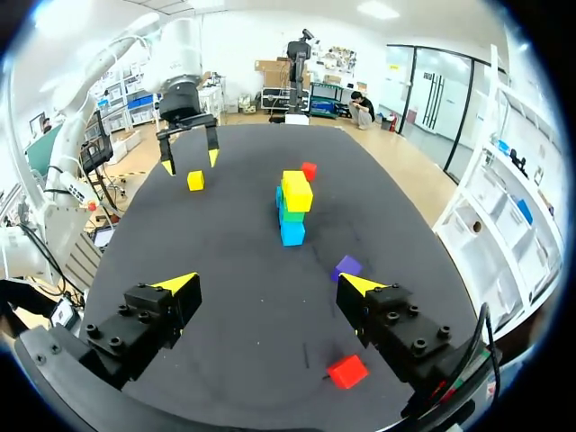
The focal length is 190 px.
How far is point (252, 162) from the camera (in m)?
0.48
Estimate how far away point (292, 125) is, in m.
0.72
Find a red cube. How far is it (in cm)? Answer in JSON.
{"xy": [309, 168], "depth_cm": 41.3}
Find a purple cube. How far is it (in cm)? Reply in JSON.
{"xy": [348, 265], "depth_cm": 23.2}
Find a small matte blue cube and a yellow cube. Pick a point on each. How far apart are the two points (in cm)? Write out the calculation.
Small matte blue cube: pixel (292, 231), depth ≈ 27.6 cm
Yellow cube: pixel (297, 189), depth ≈ 25.1 cm
Gap in the image plane ≈ 5.9 cm
Depth gap = 27.6 - 25.1 = 2.5 cm
Straight-line distance = √(gap in the image plane² + depth gap²) = √(5.9² + 2.5²) = 6.4 cm
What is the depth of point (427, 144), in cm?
296.8
